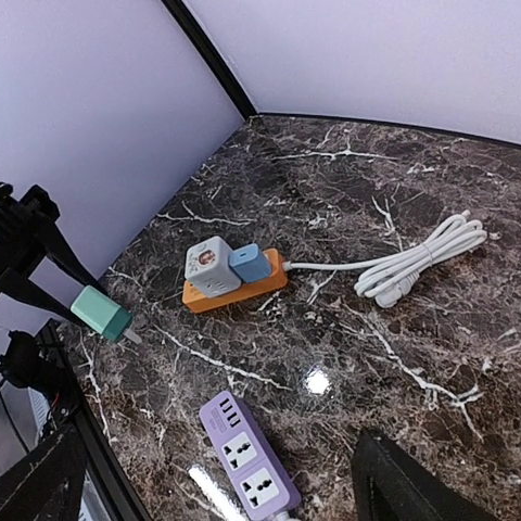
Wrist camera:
Operator: Ranking the objects by how close they appear to the image's bottom edge, closest first, does the purple power strip rank above the green plug?
Robot: yes
Operator: Would it be false to say the green plug is to the right of the purple power strip from the camera's view?
Robot: yes
Operator: If this photo were rotated 90 degrees counterclockwise, would the green plug be below or above the purple power strip?
Robot: below
